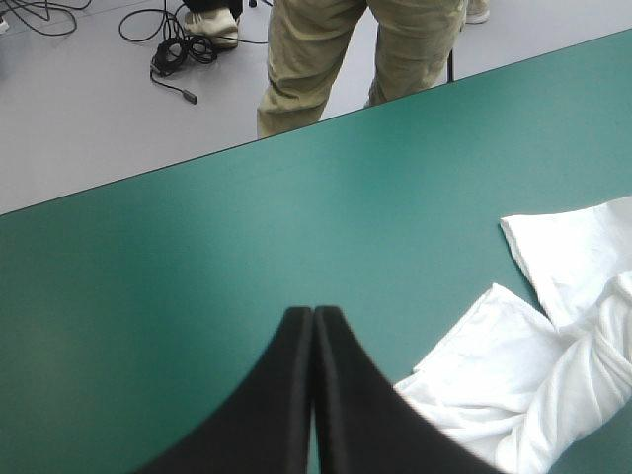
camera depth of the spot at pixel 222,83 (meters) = 1.598
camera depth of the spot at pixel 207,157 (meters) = 0.571
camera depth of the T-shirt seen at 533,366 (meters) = 0.430
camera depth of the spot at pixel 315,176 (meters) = 0.552
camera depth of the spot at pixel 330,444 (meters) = 0.066
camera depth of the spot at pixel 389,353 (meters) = 0.440
